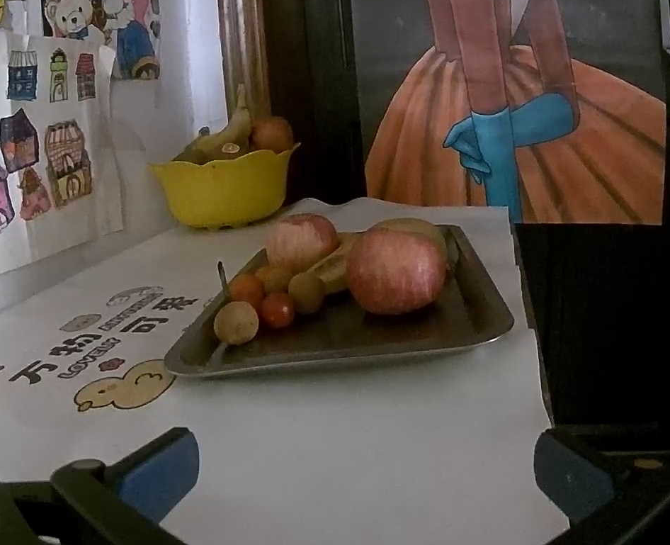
**Question:** Which is closer to where the photo was taken from, the spot at pixel 265,33 or the spot at pixel 542,285?
**Answer:** the spot at pixel 265,33

**Question:** Report the point-to-point distance between the spot at pixel 323,107 and the spot at pixel 593,186.
**Answer:** roughly 54.7 cm

**Question:** How far does the spot at pixel 323,107 lie from the point of view of this shot?
**Answer:** roughly 100.9 cm

**Question:** Checking: how far is the spot at pixel 370,128 from my camera right now?
**Answer:** roughly 99.7 cm

**Question:** What is the distance between the camera and the spot at pixel 619,52?
**Answer:** roughly 81.4 cm

